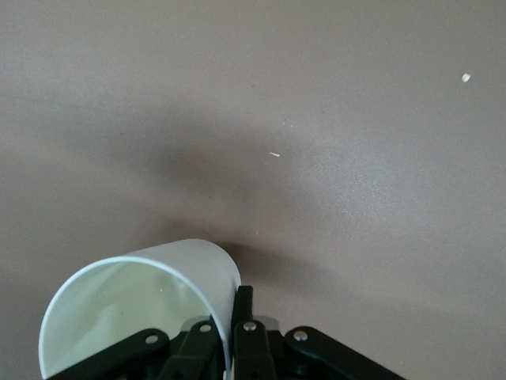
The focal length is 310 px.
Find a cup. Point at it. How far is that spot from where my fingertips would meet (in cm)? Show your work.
Where the fingertips would meet: pixel (234, 302), depth ≈ 16.4 cm
Cup: pixel (160, 286), depth ≈ 19.9 cm
Forward = object depth − fingertip depth = 19.9 − 16.4 = 3.5 cm
Right of the fingertips ≈ -5.1 cm
Down from the fingertips ≈ 0.3 cm
Distance = √(forward² + right² + down²) = √(3.5² + (-5.1)² + 0.3²) = 6.2 cm
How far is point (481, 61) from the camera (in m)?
0.187
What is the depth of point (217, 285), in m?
0.131
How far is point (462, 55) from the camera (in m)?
0.187
